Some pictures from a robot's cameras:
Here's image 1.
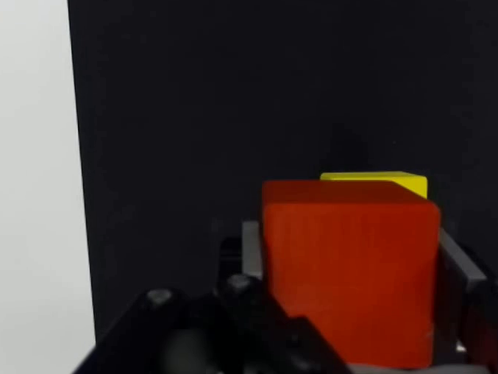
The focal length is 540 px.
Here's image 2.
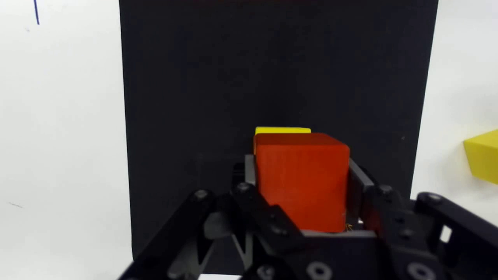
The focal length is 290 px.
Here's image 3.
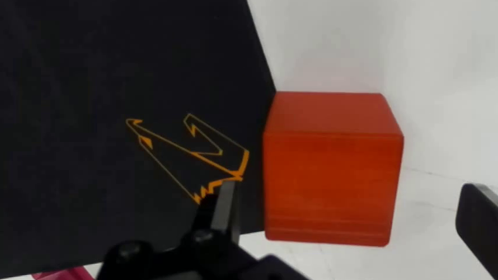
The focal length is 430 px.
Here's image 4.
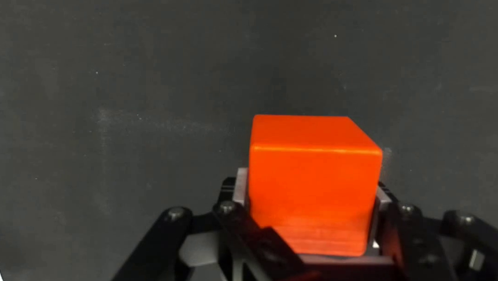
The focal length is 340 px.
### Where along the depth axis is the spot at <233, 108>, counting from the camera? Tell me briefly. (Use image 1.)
Roughly 37.2 cm.

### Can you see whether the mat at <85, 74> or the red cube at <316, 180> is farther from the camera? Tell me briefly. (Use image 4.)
The mat.

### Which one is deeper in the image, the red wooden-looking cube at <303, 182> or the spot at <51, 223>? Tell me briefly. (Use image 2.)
The spot at <51, 223> is further away.

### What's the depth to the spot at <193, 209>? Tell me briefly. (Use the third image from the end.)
Estimated at 11.5 cm.

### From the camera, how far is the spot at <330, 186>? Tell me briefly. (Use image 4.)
It's roughly 13.5 cm from the lens.

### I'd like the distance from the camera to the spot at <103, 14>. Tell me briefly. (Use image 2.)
Maybe 34.2 cm.

